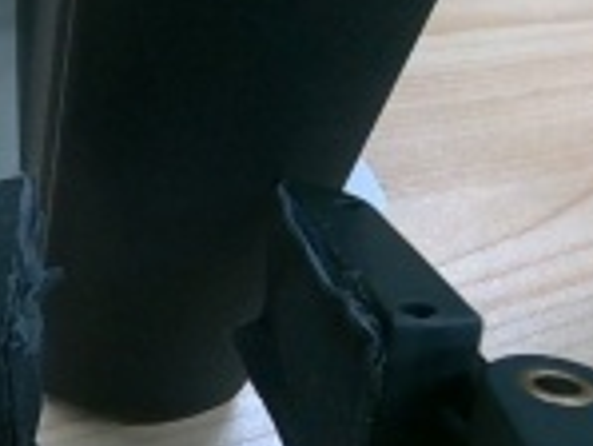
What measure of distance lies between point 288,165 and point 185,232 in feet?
0.048

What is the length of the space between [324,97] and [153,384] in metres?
0.059

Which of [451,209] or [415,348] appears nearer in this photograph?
[415,348]

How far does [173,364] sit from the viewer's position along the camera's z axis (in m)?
0.130

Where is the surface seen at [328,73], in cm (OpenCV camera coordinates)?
(0.3, -1.6, 9.7)

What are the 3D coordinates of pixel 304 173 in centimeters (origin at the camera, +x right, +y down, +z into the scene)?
(0.0, -0.6, 10.6)

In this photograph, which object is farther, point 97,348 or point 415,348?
point 97,348

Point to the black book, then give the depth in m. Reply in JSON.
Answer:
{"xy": [228, 37], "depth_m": 0.100}

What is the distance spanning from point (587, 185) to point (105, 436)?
128 millimetres

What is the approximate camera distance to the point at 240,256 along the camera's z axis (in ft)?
0.369

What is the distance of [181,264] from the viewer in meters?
0.110

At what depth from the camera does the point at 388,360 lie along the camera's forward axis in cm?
8.1

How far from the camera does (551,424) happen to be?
73mm

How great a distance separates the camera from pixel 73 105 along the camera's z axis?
95 millimetres

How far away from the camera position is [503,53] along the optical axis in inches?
9.55

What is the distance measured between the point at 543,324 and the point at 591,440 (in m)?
0.113

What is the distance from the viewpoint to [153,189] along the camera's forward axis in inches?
3.99

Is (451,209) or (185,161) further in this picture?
(451,209)
